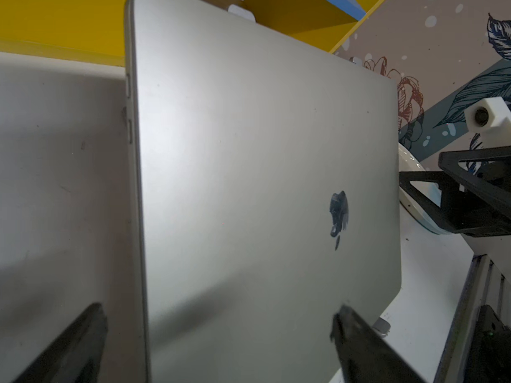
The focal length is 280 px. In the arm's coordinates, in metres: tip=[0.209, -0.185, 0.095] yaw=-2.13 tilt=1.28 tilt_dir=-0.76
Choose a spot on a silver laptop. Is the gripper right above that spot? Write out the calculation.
Silver laptop: at (262, 127)
Where the gripper would land: (191, 331)
Gap right in the image ~ 0.011 m
Gap up in the image ~ 0.077 m
Image right, in the arm's axes = (cos(yaw), sin(yaw)) = (cos(-2.13), sin(-2.13)) = (-0.531, -0.848)
Image up, in the arm's axes = (-sin(yaw), cos(yaw)) = (0.848, -0.531)
Move = gap right * image right + gap up * image up = 0.011 * (-0.531, -0.848) + 0.077 * (0.848, -0.531) = (0.059, -0.050) m
Goal = tip + move = (0.209, -0.185) + (0.059, -0.050) = (0.268, -0.235) m
Distance to move = sqrt(0.059**2 + (-0.050)**2) = 0.077 m
Lined up (within 0.02 m)? 0.077 >= 0.02, so no
